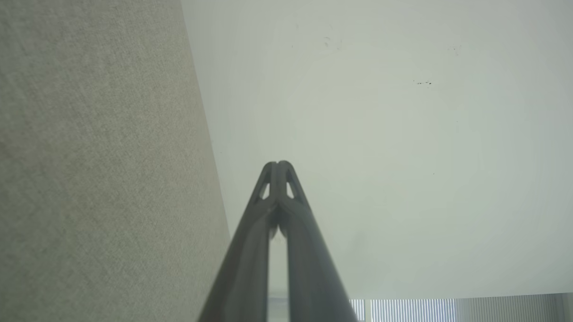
camera-nearest of the point at [476, 4] and the point at [344, 271] = point at [476, 4]
range the point at [288, 108] to the point at [474, 148] (cm) = 53
3D distance between the point at [476, 4] and the point at [344, 271] (cm) = 103
the point at [288, 108]/the point at [404, 29] closer to camera = point at [404, 29]
range to the point at [474, 148] (cm) = 63
range to the point at [276, 139] (cm) = 66
distance between the point at [261, 74] and the point at [404, 29] (cm) = 33
the point at [261, 74] camera range (cm) = 55
